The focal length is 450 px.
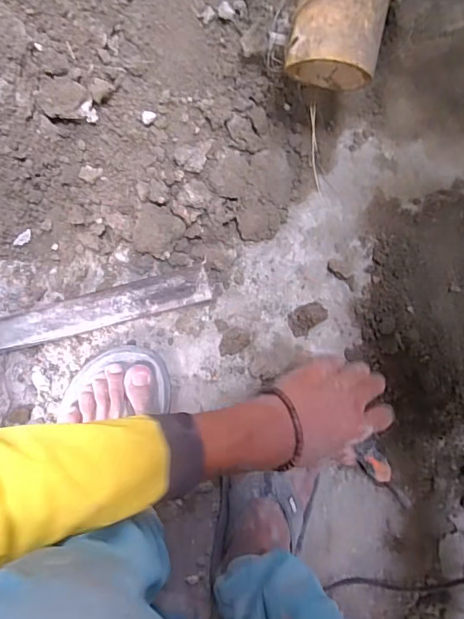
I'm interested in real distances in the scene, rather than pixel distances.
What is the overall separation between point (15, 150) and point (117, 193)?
109 mm

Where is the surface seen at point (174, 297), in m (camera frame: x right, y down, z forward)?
(-0.061, -0.014, 0.479)

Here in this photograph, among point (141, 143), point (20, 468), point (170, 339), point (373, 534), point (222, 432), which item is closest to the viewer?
point (20, 468)

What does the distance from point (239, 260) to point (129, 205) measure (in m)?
0.13

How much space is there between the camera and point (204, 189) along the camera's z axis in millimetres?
455

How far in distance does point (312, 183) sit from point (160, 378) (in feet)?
0.88

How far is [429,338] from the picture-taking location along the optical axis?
485mm

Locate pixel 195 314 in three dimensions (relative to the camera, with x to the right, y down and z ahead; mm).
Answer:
(-41, 5, 507)

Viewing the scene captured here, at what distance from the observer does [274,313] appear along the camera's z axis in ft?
1.69

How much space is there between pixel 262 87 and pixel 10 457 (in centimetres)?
40.6

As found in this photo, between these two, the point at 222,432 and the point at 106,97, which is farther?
the point at 106,97

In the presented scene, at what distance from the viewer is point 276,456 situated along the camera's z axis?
0.38 m

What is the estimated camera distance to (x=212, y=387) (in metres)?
0.52

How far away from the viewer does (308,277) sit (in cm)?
51.0

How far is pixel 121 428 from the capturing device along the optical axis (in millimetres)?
305

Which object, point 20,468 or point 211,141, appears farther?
point 211,141

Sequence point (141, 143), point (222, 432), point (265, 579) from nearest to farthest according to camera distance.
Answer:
point (222, 432)
point (265, 579)
point (141, 143)

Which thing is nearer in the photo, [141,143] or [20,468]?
[20,468]

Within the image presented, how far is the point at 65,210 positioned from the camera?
47.0cm

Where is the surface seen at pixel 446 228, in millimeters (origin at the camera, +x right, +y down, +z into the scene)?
(223, -86, 488)

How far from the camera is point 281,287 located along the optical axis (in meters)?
0.51

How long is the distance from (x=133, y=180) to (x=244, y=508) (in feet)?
1.17

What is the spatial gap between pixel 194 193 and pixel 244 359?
192mm
